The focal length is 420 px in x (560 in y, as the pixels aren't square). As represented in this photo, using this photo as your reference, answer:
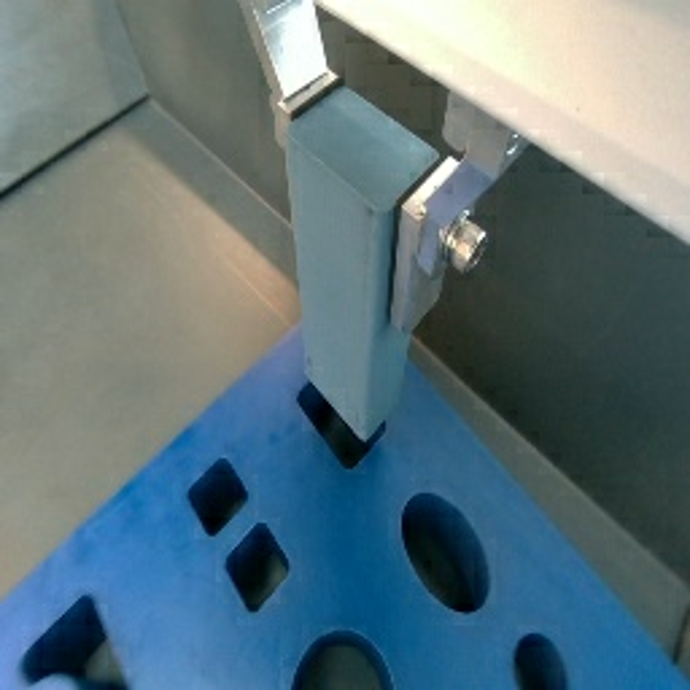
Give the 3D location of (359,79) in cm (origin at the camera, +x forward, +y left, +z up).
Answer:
(25.4, -1.4, 12.1)

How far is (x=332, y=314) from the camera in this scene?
147 mm

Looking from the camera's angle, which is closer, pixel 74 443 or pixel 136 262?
pixel 74 443

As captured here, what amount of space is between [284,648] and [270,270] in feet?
0.678

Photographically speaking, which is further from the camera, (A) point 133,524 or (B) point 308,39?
(A) point 133,524

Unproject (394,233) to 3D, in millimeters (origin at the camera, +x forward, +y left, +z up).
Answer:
(112, -15, 22)

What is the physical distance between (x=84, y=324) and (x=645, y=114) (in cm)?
33.4

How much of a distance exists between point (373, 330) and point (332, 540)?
93mm

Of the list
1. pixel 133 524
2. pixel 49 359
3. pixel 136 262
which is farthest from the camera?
pixel 136 262

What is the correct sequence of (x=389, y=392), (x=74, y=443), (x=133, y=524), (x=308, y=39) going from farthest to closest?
(x=74, y=443)
(x=133, y=524)
(x=389, y=392)
(x=308, y=39)

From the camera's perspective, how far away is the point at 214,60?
1.086 ft

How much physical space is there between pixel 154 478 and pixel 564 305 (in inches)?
8.76

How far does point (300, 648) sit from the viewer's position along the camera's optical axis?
17.5cm

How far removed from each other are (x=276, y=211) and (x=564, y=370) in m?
0.234

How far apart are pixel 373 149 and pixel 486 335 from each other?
0.173 metres

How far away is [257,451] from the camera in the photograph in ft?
0.695

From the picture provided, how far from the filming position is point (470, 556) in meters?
0.207

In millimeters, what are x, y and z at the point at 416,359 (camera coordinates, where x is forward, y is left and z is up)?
(291, -55, -8)

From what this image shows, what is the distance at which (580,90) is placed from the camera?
6.8 cm

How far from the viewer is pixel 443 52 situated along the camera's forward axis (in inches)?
3.19

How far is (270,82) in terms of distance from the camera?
122 mm

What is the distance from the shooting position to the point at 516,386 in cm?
26.0

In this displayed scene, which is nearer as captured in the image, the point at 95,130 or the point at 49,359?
the point at 49,359
